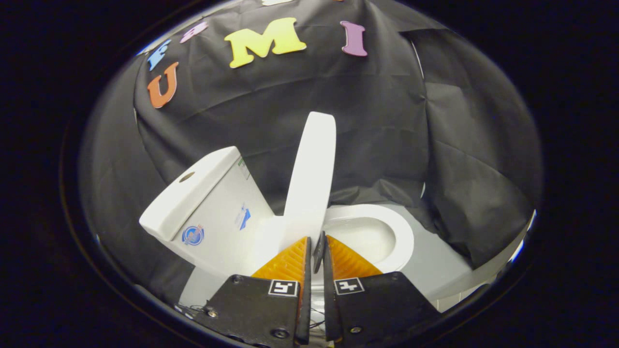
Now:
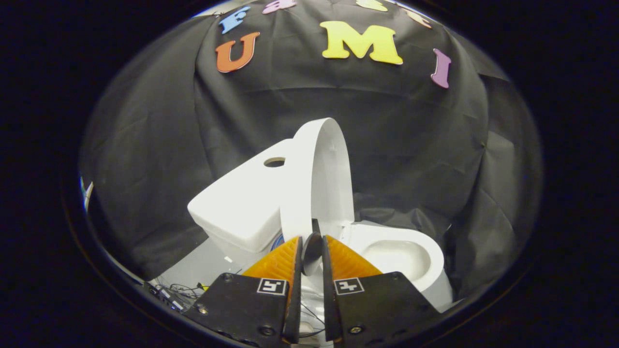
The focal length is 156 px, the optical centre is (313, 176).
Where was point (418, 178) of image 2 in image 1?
[368, 151]
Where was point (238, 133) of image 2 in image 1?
[188, 158]
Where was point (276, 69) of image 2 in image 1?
[198, 92]
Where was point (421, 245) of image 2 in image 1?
[380, 218]
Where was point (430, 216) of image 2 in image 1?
[398, 183]
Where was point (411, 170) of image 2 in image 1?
[357, 145]
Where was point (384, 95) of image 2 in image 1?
[298, 82]
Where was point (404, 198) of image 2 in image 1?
[362, 174]
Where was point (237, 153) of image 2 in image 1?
hidden
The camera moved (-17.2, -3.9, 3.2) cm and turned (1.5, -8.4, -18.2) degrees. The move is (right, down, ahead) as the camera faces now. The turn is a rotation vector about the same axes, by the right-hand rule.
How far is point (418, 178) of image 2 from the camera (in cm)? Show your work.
Match in image 1: (368, 151)
Lens distortion: too large to triangulate
Depth by eye ~ 87.7 cm
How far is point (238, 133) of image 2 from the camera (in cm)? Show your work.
Match in image 1: (188, 158)
Lens distortion: too large to triangulate
Depth by eye ~ 91.6 cm
